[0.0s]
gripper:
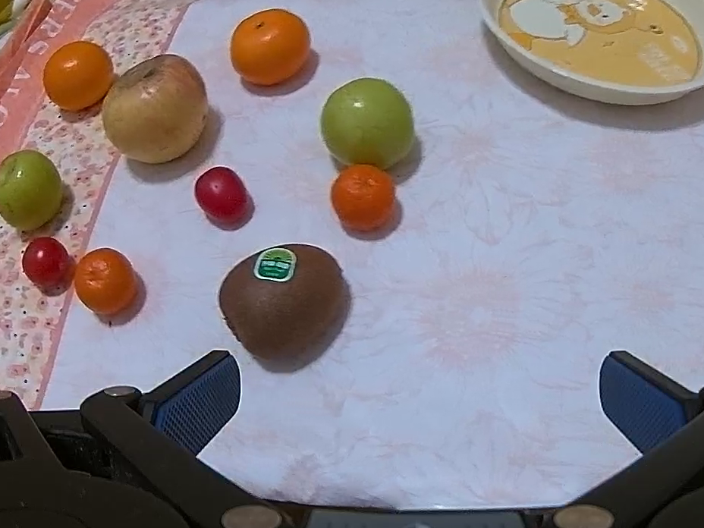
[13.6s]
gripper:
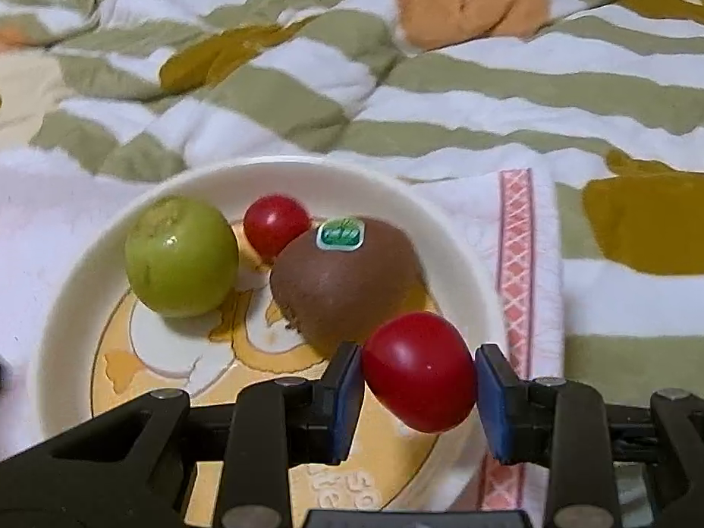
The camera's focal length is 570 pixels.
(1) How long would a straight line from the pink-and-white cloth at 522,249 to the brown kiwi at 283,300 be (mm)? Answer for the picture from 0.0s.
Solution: 134mm.
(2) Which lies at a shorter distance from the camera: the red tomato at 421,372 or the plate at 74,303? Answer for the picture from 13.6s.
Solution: The red tomato.
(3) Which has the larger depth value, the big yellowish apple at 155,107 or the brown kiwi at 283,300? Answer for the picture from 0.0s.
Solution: The big yellowish apple.
